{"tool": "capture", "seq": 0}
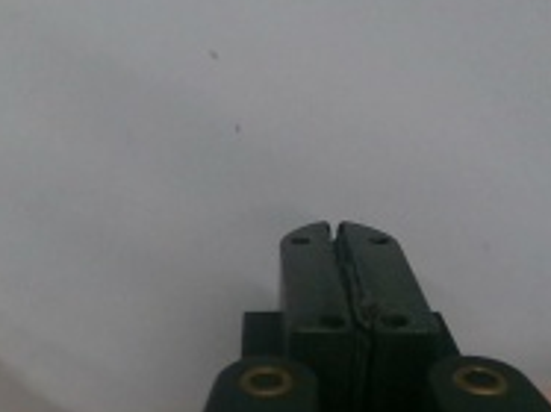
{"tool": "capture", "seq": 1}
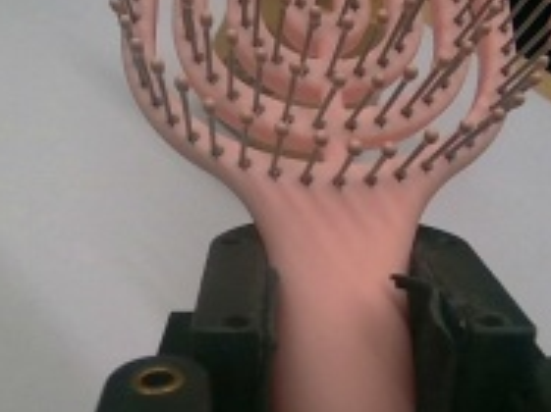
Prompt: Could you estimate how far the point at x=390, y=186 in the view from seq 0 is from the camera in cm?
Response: 13.1

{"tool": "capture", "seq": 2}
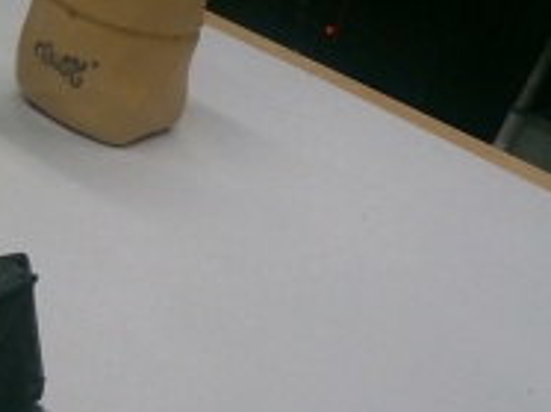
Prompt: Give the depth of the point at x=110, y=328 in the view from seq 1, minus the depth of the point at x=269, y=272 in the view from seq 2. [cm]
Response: -5.3

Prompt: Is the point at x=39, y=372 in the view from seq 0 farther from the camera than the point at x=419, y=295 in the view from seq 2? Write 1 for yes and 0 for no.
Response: 0

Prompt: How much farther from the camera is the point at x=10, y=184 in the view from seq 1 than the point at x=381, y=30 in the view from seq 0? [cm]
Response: 10.1

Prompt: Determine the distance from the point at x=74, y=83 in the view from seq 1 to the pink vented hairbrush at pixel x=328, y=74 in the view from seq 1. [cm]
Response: 24.0

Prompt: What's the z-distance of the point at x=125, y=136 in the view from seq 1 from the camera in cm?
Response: 28.7

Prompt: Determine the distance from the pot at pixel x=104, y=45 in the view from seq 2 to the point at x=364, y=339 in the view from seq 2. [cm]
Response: 17.1

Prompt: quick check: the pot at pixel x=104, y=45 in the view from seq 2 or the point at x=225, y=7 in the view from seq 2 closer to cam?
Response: pot at pixel x=104, y=45 in the view from seq 2

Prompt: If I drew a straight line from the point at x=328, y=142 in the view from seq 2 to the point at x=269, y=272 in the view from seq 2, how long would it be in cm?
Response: 15.2

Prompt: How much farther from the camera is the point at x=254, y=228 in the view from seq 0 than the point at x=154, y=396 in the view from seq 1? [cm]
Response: 5.5

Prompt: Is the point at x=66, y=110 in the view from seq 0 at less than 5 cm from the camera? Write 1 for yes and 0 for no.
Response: 0

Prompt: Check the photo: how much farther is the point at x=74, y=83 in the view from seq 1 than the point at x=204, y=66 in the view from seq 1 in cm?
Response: 21.2

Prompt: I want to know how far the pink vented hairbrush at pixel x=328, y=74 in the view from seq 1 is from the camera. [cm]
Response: 9.7

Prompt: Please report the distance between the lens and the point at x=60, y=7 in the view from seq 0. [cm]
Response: 13.2

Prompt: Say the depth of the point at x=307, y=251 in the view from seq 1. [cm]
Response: 9.4

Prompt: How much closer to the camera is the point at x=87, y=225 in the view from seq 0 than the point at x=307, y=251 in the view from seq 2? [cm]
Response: 16.6

